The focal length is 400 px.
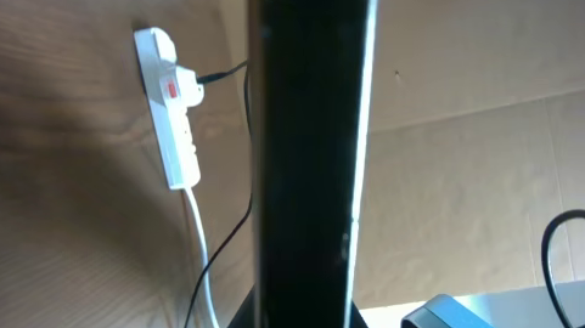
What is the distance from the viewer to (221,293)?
63.4 cm

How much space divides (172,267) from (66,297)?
180 millimetres

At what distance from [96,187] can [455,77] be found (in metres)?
0.77

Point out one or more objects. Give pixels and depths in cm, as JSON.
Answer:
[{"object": "dark upright slab", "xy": [308, 159], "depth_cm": 4.8}]

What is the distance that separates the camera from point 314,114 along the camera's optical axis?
46 mm

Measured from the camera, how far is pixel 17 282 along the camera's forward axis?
0.893 feet

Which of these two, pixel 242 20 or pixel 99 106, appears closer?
pixel 99 106

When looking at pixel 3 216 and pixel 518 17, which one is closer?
pixel 3 216

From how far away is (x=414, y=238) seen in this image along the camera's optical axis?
942mm

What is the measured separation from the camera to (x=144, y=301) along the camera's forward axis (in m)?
0.42

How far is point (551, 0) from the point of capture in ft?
2.67

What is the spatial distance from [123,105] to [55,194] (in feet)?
0.52

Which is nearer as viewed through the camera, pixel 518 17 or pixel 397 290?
pixel 518 17

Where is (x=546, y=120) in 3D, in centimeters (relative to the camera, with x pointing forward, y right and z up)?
(84.8, 55.7, 9.5)

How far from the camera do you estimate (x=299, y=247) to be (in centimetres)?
5.3

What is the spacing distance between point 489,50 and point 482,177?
28.4 centimetres

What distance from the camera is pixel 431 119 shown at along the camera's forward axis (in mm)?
895

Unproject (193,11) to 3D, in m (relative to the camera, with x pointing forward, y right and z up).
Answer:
(0.753, -0.188, 0.292)
